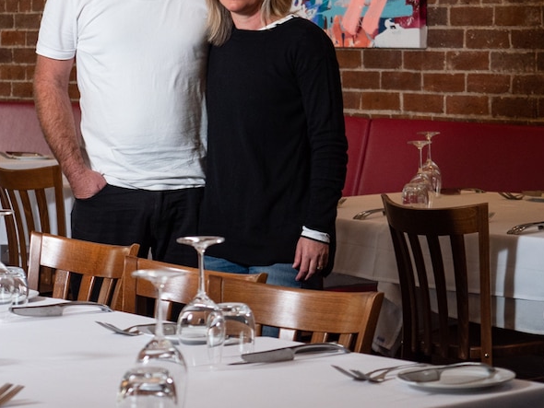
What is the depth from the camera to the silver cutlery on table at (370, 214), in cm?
391.2
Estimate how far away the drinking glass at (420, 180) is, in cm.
399.0
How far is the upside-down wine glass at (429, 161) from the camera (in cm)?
421.1
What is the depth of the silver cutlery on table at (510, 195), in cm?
432.4
